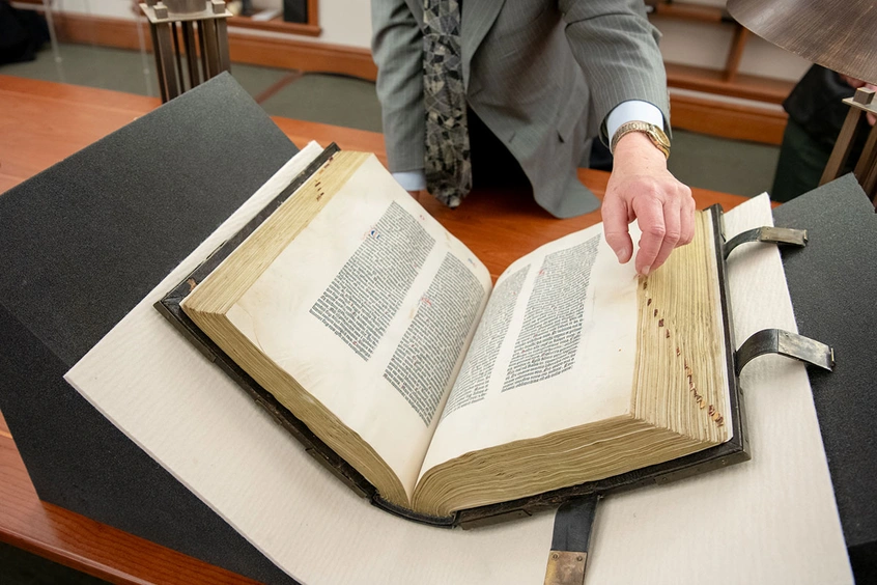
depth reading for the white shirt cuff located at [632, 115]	116.4 centimeters
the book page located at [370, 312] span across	26.5 centimeters
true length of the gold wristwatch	6.7 centimeters
